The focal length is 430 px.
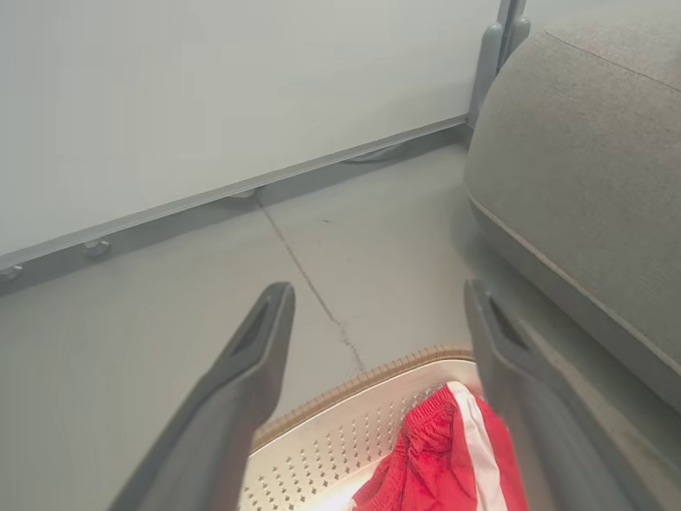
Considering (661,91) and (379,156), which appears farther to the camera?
(379,156)

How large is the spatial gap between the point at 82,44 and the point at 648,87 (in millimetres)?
570

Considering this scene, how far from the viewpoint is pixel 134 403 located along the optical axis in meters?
0.522

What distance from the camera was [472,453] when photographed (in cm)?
36.2

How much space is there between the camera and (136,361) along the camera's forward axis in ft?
1.844

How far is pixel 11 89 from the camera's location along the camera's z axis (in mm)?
478

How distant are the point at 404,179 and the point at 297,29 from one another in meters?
0.338

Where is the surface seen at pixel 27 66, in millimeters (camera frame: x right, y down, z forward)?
(-327, -198, 471)

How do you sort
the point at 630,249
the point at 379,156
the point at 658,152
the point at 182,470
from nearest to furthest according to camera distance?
the point at 182,470 < the point at 658,152 < the point at 630,249 < the point at 379,156

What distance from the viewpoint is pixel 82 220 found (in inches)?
23.97

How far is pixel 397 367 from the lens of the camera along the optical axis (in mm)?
358

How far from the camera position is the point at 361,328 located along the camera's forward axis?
1.910ft

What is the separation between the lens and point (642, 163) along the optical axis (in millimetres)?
346

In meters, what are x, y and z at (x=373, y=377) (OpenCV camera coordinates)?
(0.029, 0.103, 0.354)

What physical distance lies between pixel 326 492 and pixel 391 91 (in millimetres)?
604

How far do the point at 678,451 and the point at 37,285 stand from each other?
2.898ft

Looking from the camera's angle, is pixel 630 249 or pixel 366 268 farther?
pixel 366 268

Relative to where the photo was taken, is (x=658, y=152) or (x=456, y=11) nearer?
(x=658, y=152)

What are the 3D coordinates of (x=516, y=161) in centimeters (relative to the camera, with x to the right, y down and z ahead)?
(20.6, -11.1, 47.7)

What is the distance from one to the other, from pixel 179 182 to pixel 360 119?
0.304 meters

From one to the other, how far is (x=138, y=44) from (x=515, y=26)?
0.631 m

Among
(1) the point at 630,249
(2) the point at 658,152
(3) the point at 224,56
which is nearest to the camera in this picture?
(2) the point at 658,152

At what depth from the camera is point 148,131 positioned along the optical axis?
0.574m
